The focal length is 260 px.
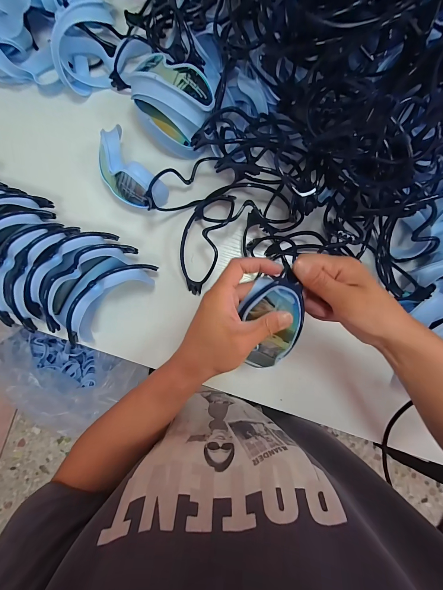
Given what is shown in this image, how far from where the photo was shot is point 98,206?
39.4 centimetres

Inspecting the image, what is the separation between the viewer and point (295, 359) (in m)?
0.389

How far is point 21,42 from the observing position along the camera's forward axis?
1.295ft

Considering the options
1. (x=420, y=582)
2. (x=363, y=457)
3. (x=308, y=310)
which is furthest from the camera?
(x=363, y=457)

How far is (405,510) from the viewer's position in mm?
207

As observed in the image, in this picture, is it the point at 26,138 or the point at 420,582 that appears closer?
the point at 420,582

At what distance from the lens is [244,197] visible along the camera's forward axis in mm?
401

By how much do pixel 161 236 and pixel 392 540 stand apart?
1.314 ft

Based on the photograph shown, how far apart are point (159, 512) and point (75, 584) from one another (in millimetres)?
57

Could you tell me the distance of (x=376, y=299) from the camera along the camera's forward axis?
222mm

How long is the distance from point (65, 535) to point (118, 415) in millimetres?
93

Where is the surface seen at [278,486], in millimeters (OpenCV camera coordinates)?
(44, 148, 199)

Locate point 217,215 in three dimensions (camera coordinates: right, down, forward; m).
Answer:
(-0.007, -0.123, 0.399)

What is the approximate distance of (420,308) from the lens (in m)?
0.336

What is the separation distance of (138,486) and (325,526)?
141 mm

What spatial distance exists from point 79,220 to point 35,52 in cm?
29.5

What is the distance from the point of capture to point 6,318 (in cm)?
35.1

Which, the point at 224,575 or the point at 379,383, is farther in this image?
the point at 379,383

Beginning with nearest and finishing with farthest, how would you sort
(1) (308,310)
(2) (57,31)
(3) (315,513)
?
(3) (315,513) < (1) (308,310) < (2) (57,31)

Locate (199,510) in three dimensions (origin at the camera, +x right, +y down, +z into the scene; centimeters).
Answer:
(-1.6, 16.0, 19.2)

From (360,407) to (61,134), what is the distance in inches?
24.39

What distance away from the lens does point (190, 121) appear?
355 mm

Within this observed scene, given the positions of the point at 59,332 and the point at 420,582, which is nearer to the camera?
the point at 420,582
